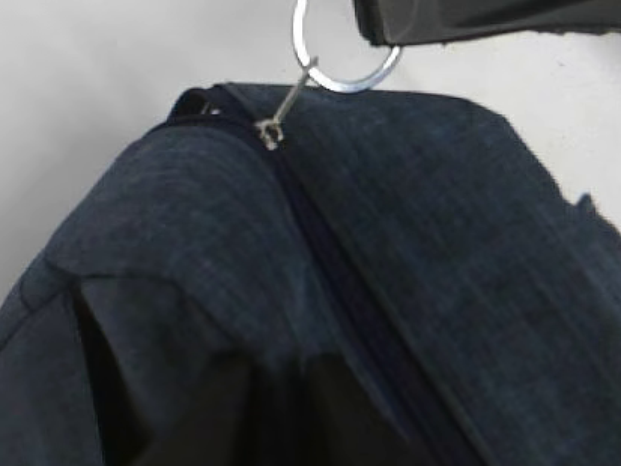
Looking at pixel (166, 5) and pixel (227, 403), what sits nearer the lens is pixel (227, 403).
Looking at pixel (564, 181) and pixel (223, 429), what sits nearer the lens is pixel (223, 429).
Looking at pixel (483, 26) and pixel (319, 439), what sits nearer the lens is pixel (319, 439).
